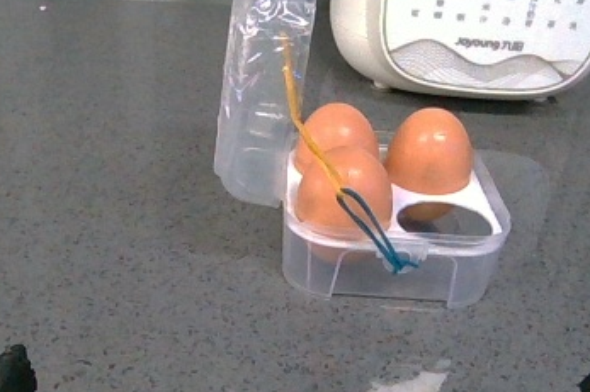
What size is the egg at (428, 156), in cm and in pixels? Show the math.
Actual span: about 4.3 cm
Opposite edges: (428, 109), (428, 194)
Span in pixels = 194 - 109 = 85 px
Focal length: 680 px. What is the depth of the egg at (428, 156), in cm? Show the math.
Distance = focal length * actual span / span in pixels = 680 * 4.3 / 85 = 34.4 cm
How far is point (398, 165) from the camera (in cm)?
33.1
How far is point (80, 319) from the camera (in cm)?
28.6
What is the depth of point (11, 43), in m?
0.597
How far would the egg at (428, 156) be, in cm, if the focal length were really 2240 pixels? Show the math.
Distance = focal length * actual span / span in pixels = 2240 * 4.3 / 85 = 113.3 cm
